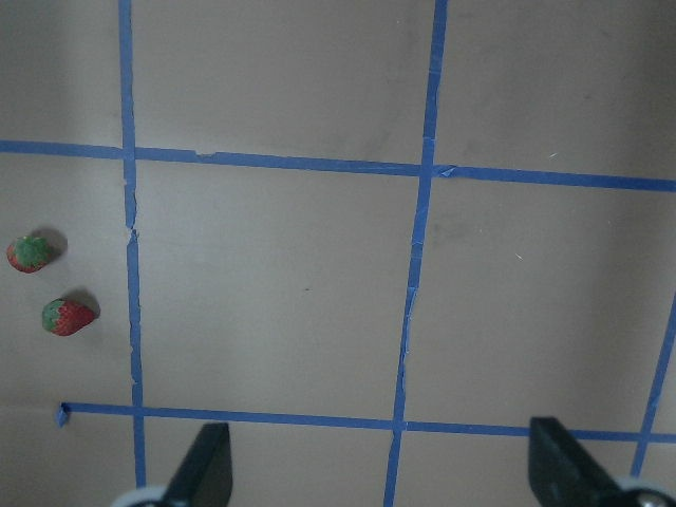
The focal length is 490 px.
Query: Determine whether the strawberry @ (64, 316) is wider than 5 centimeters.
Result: no
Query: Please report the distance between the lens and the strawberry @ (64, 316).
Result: 403 millimeters
